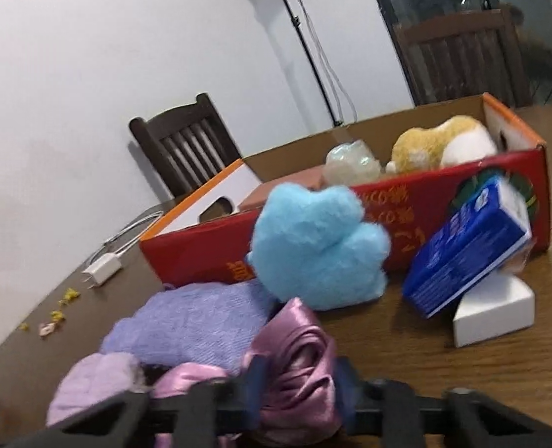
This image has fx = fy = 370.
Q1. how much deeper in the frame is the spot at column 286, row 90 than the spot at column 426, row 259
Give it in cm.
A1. It's 173.7 centimeters deeper.

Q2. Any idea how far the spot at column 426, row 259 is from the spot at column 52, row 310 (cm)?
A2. 60.6 centimeters or so.

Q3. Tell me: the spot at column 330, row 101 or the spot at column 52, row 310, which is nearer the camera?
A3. The nearer one is the spot at column 52, row 310.

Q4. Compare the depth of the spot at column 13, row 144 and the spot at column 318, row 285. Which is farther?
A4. The spot at column 13, row 144, I'd say.

